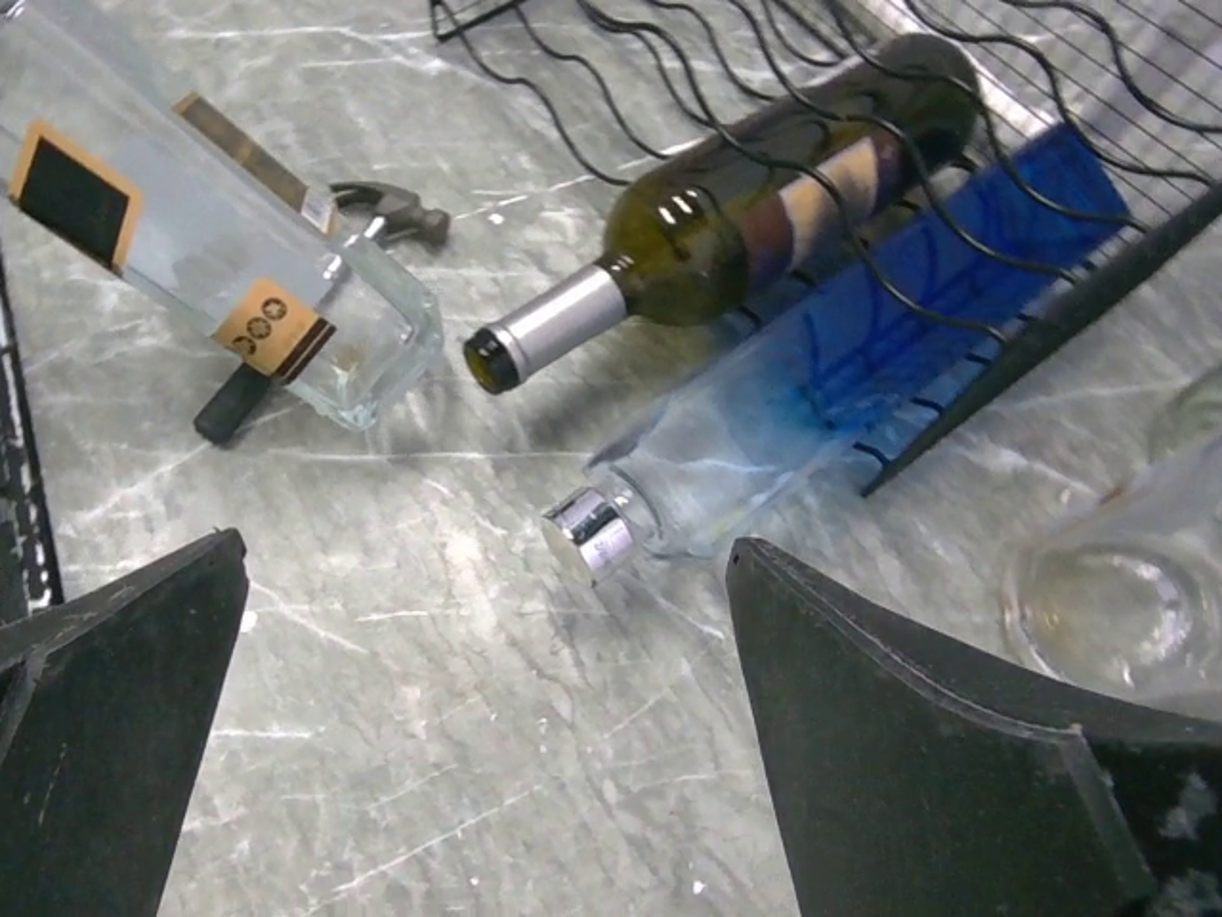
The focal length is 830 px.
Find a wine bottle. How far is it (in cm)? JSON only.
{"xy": [720, 220], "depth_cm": 35.8}
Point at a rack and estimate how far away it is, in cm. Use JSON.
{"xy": [1169, 75], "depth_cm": 36.5}
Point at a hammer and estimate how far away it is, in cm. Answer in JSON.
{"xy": [400, 220], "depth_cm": 43.9}
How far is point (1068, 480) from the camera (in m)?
0.394
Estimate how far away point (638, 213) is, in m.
0.367
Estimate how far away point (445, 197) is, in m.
0.457
